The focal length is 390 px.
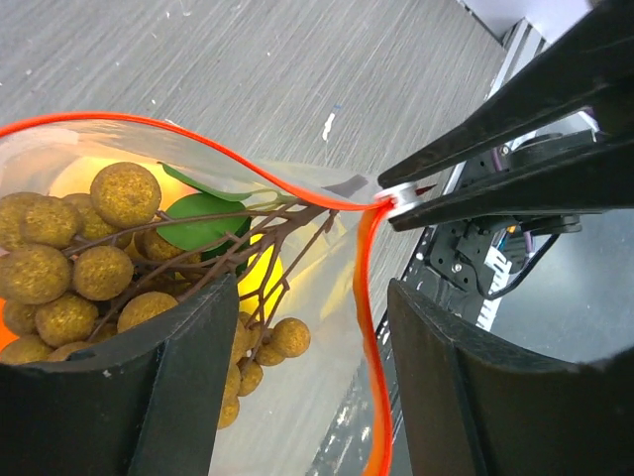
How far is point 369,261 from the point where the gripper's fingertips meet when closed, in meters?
0.26

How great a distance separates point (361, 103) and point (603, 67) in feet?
1.17

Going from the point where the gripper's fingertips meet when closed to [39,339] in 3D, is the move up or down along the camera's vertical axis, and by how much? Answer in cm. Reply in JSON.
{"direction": "down", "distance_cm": 2.5}

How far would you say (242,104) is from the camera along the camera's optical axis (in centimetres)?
36.7

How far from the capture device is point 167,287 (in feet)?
0.56

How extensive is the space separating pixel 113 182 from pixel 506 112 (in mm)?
140

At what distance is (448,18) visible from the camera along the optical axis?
49.8 cm

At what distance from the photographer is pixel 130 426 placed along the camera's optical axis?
5.8 cm

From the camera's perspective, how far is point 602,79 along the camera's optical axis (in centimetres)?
8.4

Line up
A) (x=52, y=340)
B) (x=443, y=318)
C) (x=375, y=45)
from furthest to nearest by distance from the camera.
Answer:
(x=375, y=45) > (x=52, y=340) > (x=443, y=318)

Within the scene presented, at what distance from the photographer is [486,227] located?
1.433ft

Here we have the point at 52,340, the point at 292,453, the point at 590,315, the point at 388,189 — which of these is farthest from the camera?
the point at 590,315

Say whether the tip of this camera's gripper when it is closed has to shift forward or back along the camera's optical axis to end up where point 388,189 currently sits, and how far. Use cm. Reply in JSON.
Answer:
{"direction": "back", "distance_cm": 2.0}

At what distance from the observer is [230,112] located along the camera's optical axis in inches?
14.23

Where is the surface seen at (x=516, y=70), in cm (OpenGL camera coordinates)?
(27.9, 23.6, -53.7)

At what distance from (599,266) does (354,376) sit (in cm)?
41.3

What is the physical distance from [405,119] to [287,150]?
0.506 feet

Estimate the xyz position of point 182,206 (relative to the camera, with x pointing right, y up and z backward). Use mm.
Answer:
(-60, 15, -172)

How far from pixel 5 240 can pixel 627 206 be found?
205 mm

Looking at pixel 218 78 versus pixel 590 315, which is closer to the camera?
pixel 218 78

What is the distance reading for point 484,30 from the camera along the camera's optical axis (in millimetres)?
523

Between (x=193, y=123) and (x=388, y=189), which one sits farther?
(x=193, y=123)

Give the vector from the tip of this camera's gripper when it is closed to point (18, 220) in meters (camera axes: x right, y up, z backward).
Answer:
(-0.115, 0.025, -0.001)

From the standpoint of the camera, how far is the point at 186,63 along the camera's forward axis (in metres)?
0.35

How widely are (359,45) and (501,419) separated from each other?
1.481ft

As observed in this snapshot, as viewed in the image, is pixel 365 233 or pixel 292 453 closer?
pixel 365 233

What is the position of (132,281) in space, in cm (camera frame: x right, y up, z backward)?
(-8.0, -1.8, -16.7)
